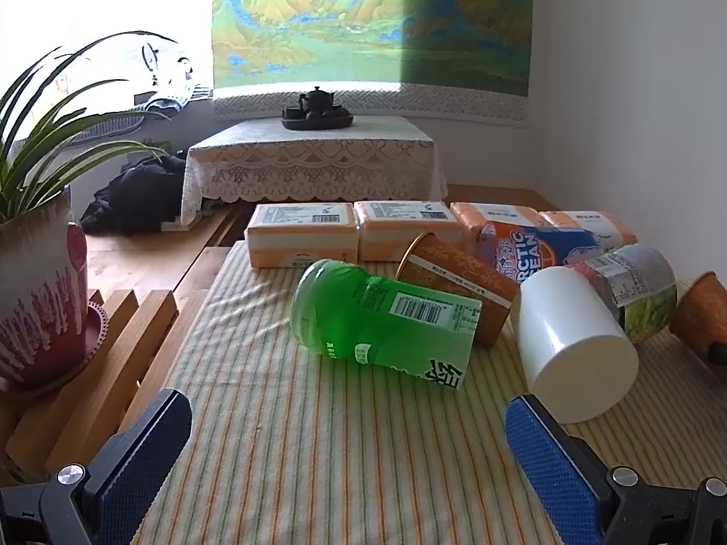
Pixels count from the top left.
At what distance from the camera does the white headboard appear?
not in the image

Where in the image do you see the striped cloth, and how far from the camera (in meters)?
x=348, y=508, 0.169m

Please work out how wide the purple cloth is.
can't see any purple cloth

